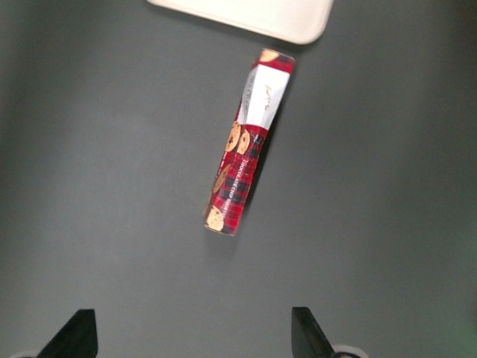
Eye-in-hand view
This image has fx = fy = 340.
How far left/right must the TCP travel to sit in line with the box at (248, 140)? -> Estimate: 5.3 cm right.
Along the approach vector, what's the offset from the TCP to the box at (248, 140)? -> 26.5 cm from the fingertips.
